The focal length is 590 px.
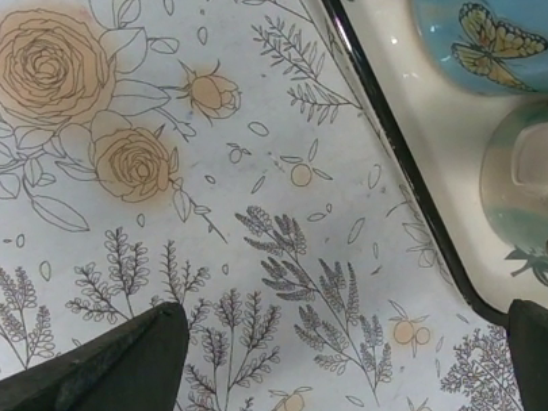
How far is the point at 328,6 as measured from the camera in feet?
0.728

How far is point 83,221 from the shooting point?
8.61 inches

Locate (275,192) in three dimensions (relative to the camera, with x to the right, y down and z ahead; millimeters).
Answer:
(1, -5, 240)

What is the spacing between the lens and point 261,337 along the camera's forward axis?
244mm

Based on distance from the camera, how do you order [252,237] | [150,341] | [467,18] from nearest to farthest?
[150,341] → [467,18] → [252,237]

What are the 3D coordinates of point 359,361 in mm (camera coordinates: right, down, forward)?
(39, 71, 259)

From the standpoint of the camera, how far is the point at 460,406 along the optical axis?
0.920 ft

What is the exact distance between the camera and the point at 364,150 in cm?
25.0

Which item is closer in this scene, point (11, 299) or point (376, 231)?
point (11, 299)

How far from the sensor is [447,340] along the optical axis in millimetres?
273

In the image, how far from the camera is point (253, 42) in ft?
0.758

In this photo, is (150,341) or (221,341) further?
(221,341)

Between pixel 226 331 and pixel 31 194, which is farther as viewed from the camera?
pixel 226 331

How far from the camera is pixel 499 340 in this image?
28.4 centimetres

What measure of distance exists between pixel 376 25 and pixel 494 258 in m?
0.123

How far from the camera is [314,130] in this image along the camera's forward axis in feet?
0.795

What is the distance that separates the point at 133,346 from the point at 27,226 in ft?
0.375

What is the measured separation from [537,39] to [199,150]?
4.98 inches

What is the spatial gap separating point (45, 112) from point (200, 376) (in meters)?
0.114

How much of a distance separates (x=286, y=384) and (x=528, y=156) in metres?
0.142

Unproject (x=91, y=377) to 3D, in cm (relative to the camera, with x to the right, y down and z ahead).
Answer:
(-3.0, 2.9, 9.9)

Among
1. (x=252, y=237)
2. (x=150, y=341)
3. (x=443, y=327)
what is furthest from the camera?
(x=443, y=327)
